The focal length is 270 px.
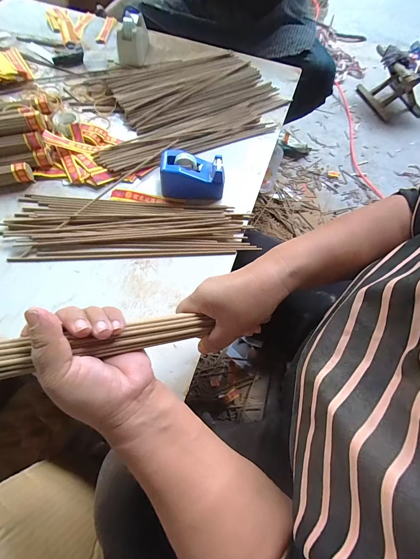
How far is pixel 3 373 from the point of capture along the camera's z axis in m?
0.185

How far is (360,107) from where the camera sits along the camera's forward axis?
129.3 centimetres

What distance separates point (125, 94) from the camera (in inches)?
20.83

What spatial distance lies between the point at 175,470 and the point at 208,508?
0.035 metres

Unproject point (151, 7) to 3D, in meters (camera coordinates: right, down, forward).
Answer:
(-0.162, -0.750, 0.741)

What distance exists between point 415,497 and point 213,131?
1.773 ft

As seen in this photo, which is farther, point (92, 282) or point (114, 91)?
point (114, 91)

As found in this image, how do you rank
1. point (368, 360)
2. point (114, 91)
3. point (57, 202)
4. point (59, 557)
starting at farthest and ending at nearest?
point (114, 91) → point (57, 202) → point (59, 557) → point (368, 360)

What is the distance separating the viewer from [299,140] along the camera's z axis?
1.137 m

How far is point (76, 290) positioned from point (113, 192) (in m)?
0.175

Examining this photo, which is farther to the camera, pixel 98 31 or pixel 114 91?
pixel 98 31

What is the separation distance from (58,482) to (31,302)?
231 mm

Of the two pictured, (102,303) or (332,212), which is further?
(332,212)

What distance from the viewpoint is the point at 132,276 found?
1.226ft

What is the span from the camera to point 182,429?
0.722 feet

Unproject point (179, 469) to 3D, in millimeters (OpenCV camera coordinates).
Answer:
(-23, 145, 206)

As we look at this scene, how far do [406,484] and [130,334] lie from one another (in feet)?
0.636

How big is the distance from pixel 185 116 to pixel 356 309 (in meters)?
0.482

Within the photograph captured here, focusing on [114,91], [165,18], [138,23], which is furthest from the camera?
[165,18]

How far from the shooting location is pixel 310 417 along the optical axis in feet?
0.644

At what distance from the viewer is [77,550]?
29.3 centimetres

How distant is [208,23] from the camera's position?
779 millimetres

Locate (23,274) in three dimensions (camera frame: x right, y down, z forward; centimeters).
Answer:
(-25.3, -0.7, 36.4)
